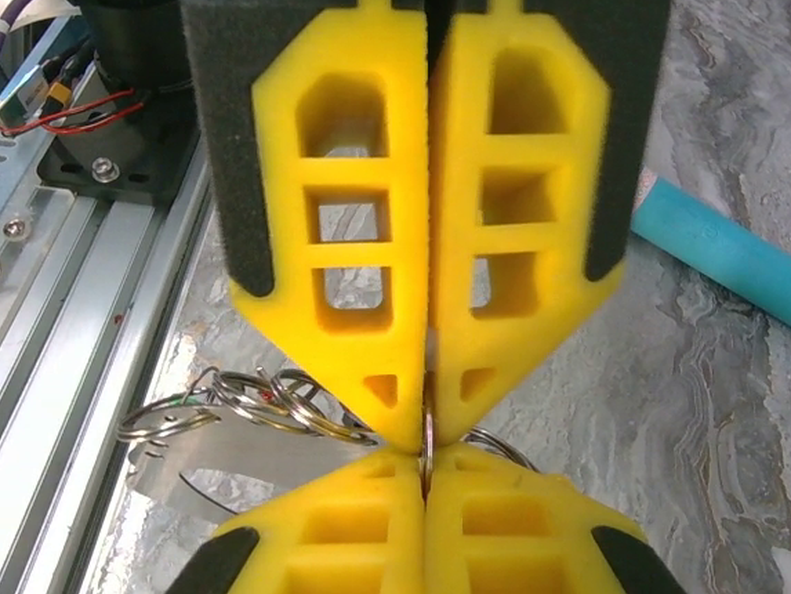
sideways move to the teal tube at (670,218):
140 mm to the right
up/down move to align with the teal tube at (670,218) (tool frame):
33 mm down
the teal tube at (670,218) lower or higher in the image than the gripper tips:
higher
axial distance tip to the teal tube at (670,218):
211 mm
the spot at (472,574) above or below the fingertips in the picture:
below
